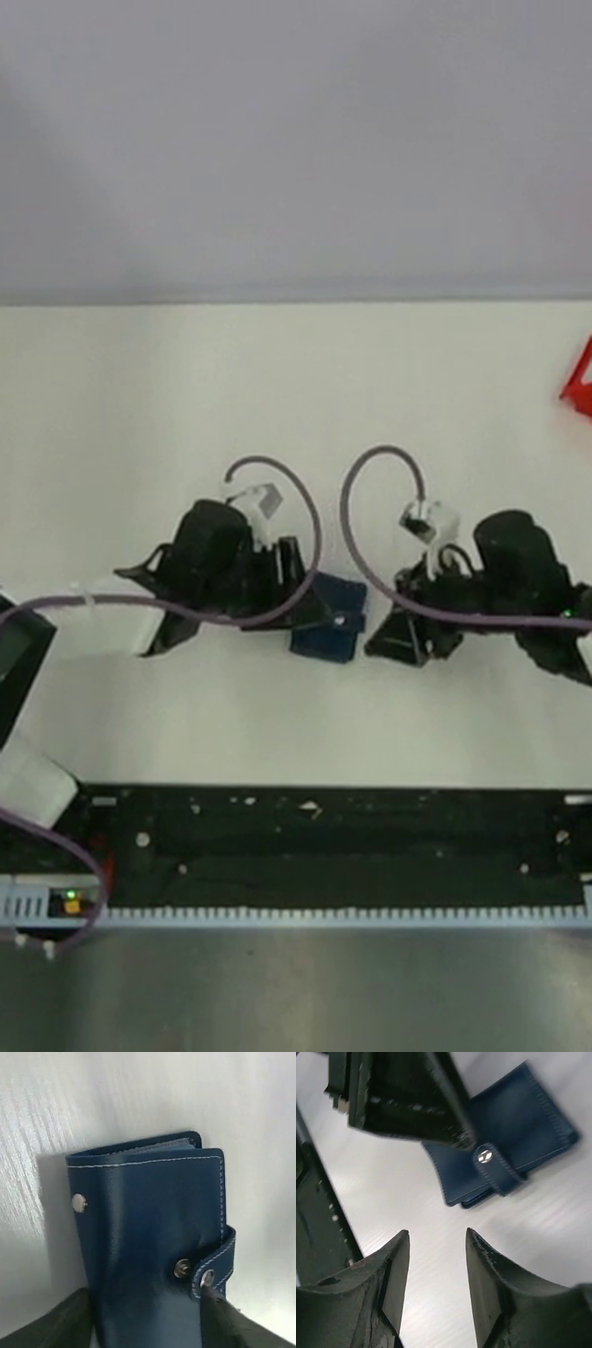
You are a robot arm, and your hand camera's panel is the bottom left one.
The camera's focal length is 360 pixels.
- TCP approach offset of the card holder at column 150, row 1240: 0.013 m
